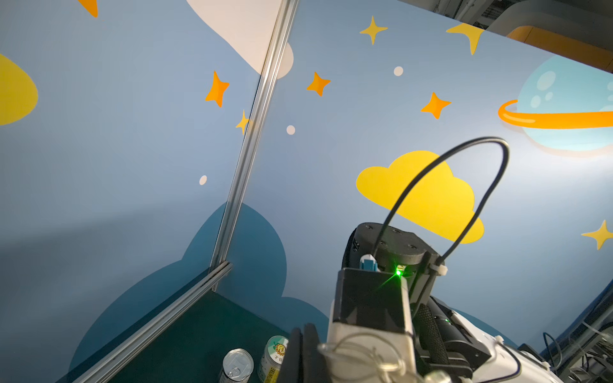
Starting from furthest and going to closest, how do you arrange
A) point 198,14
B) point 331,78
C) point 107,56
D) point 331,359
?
point 331,78, point 198,14, point 107,56, point 331,359

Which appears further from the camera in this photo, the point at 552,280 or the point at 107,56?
the point at 552,280

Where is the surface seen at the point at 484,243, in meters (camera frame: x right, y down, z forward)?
(0.484, 0.094, 0.571)

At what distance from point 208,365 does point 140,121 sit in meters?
0.540

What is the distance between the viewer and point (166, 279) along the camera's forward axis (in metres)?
0.526

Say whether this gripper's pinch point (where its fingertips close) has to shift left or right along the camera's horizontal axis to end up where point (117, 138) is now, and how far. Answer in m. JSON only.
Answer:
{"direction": "left", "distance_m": 0.249}

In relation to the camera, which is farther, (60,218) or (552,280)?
(552,280)

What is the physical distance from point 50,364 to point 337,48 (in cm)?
80.1

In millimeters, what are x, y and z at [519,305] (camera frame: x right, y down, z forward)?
(597, 255, 587)

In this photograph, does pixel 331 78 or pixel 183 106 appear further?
pixel 331 78

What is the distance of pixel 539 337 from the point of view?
594 millimetres

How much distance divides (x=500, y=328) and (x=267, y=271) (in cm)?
70.0

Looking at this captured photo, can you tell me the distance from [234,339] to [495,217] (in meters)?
0.774

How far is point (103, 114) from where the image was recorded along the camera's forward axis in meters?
0.262

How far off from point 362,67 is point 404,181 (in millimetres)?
293

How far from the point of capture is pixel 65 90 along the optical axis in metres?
0.221

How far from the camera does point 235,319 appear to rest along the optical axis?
0.677m

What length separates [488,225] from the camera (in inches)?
22.06

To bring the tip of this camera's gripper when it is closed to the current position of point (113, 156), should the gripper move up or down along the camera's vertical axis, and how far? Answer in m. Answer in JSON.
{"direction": "up", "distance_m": 0.113}

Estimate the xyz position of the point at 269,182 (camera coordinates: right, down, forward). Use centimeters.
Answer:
(-10.0, -6.4, 64.6)

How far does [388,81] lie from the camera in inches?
21.02

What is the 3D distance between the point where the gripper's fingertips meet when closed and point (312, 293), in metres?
0.644

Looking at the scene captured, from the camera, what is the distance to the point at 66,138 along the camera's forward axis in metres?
0.238

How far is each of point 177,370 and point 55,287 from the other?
1.096ft

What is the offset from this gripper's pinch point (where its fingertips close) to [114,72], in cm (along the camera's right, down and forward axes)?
(-22.4, -19.9, 16.0)

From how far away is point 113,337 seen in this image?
1.455 feet

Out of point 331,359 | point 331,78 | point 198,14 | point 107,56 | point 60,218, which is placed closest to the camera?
point 331,359
